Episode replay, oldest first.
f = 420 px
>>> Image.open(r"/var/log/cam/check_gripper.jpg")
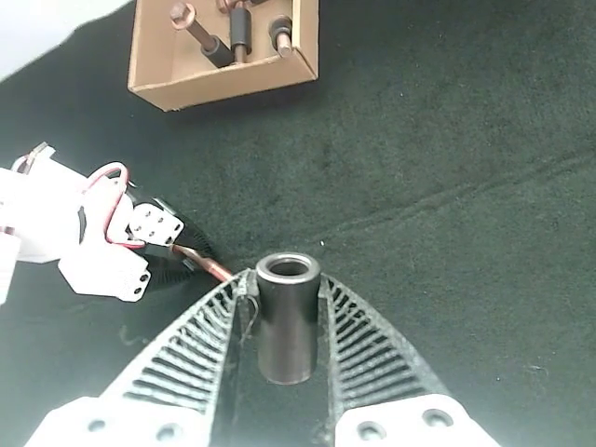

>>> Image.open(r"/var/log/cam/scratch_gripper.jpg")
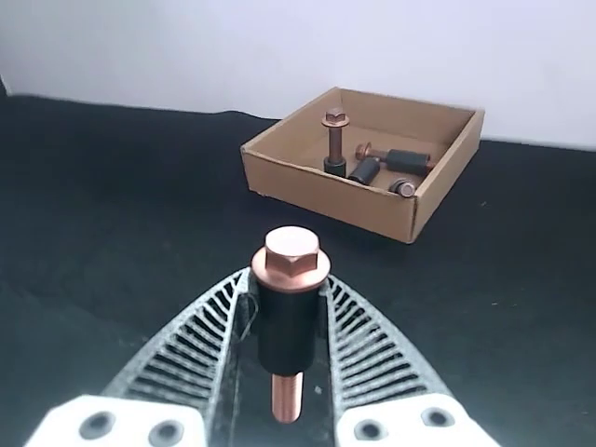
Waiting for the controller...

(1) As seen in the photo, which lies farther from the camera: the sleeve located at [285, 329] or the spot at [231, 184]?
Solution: The spot at [231, 184].
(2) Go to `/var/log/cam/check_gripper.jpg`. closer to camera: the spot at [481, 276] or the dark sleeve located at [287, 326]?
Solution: The dark sleeve located at [287, 326].
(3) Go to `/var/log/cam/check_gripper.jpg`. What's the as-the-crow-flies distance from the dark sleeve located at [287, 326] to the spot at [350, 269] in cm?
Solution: About 15.7 cm.
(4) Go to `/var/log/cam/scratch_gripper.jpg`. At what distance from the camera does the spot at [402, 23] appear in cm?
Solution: About 39.1 cm.
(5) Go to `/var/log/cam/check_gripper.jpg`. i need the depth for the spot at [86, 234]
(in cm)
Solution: About 23.9 cm.
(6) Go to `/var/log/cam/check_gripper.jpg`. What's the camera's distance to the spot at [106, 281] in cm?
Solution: About 23.9 cm.
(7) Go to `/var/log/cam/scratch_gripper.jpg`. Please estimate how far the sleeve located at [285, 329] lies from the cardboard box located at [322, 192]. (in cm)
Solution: About 19.6 cm.
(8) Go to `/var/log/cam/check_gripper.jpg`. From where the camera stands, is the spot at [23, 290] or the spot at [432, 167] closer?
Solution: The spot at [432, 167].
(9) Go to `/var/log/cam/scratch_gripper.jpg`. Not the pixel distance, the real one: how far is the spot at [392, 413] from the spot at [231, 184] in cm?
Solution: About 34.2 cm.
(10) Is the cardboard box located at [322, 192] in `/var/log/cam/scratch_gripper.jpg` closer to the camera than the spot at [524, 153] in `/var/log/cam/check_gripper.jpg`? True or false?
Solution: False.
